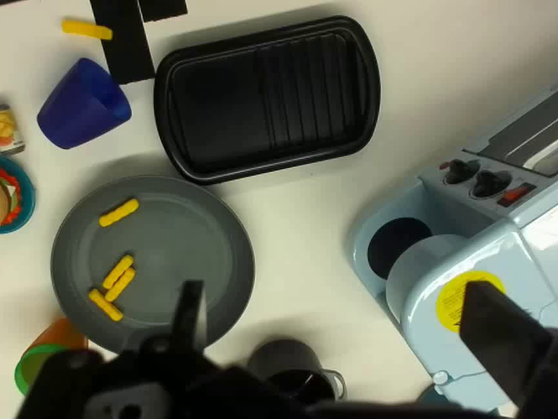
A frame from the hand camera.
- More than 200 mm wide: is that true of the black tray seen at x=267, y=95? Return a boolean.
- False
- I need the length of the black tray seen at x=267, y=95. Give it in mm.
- 259 mm
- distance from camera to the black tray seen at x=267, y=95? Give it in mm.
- 558 mm
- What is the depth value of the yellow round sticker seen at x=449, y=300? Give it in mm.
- 439 mm
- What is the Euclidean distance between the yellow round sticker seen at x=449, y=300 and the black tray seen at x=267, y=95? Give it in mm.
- 300 mm
